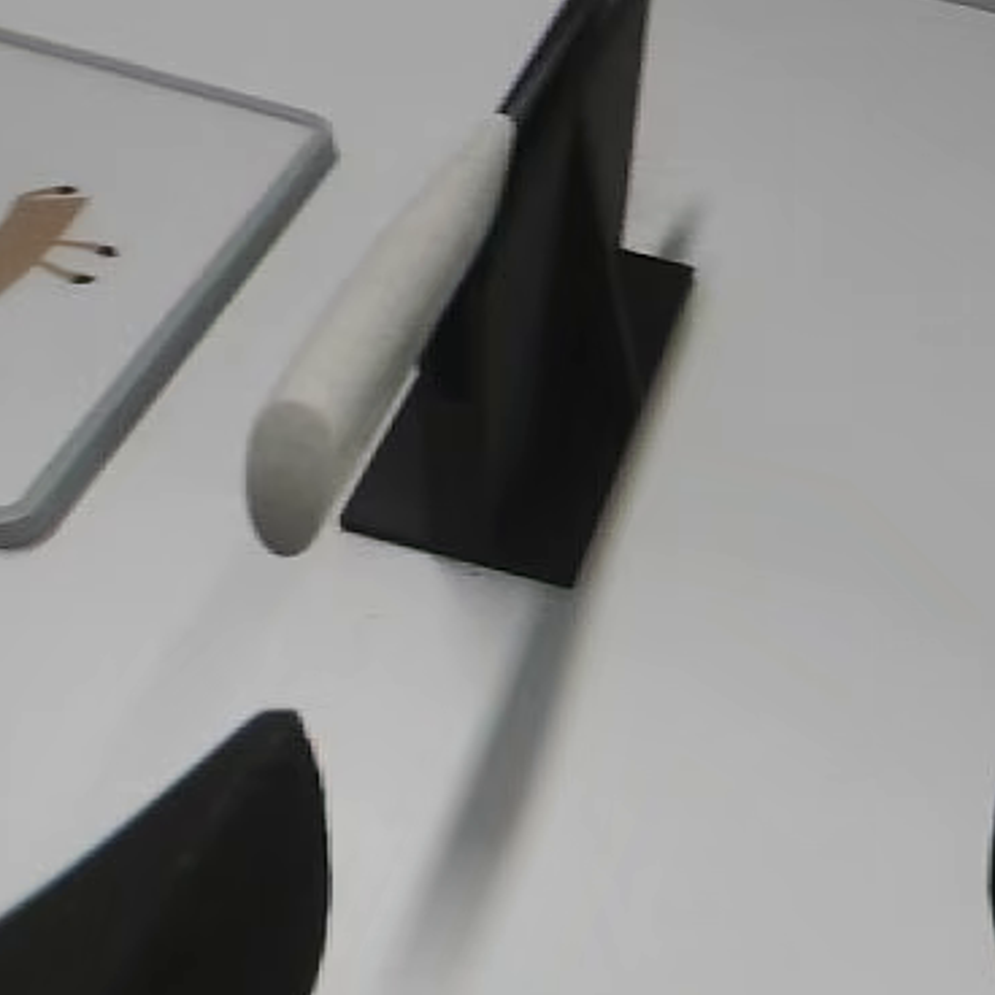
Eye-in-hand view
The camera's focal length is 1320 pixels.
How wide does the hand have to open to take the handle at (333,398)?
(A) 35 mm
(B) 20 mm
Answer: (B)
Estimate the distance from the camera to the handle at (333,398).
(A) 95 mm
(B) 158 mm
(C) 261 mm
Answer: (C)
